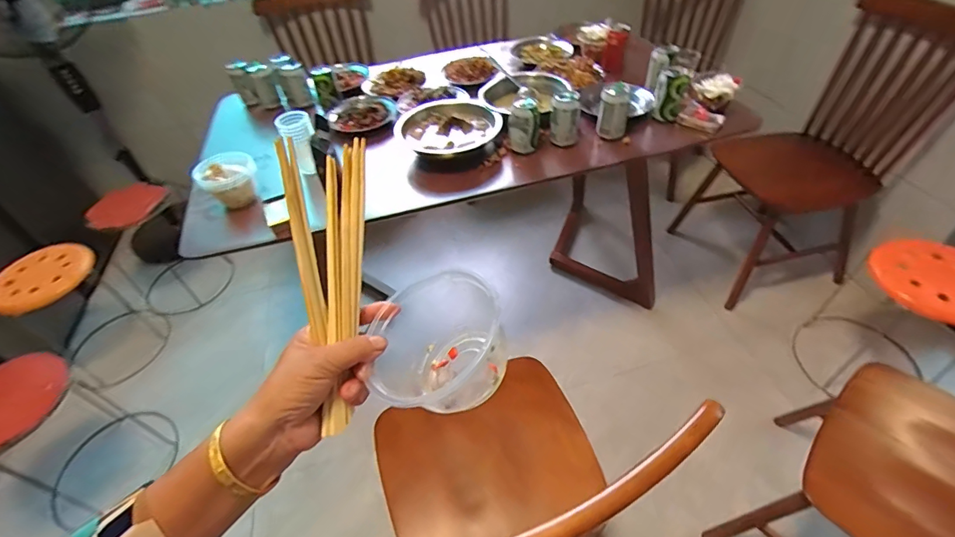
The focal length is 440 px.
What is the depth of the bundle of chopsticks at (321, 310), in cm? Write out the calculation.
Opposite edges: (327, 156), (327, 437)
True size ≈ 22.0 cm
Size in pixels = 437 − 156 = 281 px
Distance = focal length × true size ÷ size in pixels = 440 × 22.0 ÷ 281 = 34.4 cm
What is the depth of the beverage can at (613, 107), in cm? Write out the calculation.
Opposite edges: (618, 82), (609, 140)
True size ≈ 13.9 cm
Size in pixels = √((618 − 609)² + (140 − 82)²) = 59 px
Distance = focal length × true size ÷ size in pixels = 440 × 13.9 ÷ 59 = 103.7 cm
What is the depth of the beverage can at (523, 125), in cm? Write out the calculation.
Opposite edges: (524, 97), (524, 154)
True size ≈ 13.1 cm
Size in pixels = 154 − 97 = 57 px
Distance = focal length × true size ÷ size in pixels = 440 × 13.1 ÷ 57 = 101.1 cm
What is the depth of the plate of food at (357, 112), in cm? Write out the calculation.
Opposite edges: (328, 122), (395, 106)
True size ≈ 19.0 cm
Size in pixels = √((395 − 328)² + (122 − 106)²) = 69 px
Distance = focal length × true size ÷ size in pixels = 440 × 19.0 ÷ 69 = 121.2 cm
